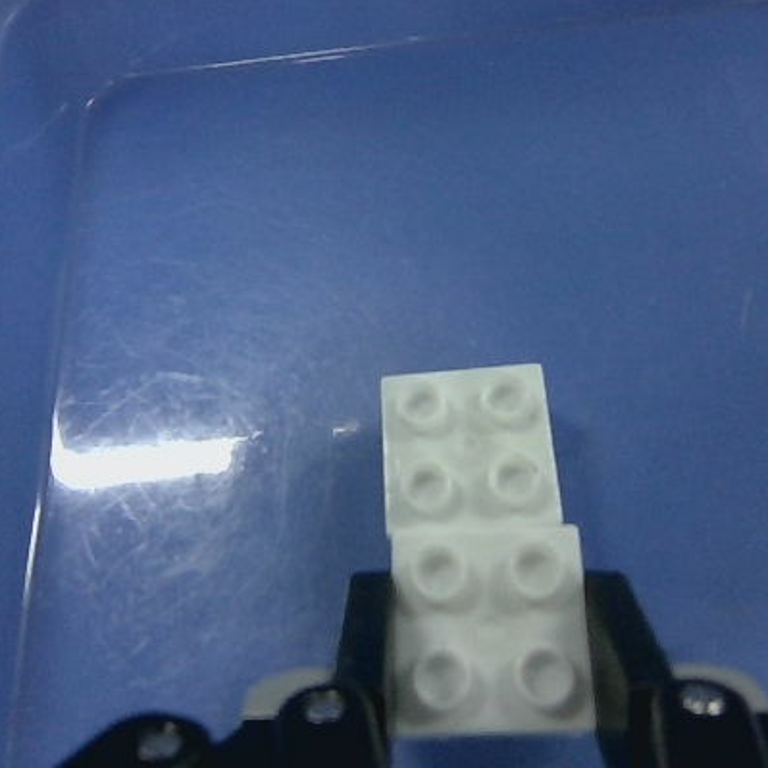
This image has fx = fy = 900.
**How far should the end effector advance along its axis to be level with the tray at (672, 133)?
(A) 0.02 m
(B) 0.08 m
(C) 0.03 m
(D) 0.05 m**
B

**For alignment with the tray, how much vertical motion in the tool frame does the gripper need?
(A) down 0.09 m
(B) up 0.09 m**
B

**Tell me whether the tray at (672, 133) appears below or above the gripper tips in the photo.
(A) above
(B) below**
A

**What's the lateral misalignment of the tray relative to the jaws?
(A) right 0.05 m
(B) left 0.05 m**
A

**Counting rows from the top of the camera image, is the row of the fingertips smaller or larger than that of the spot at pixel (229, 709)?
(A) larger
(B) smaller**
B

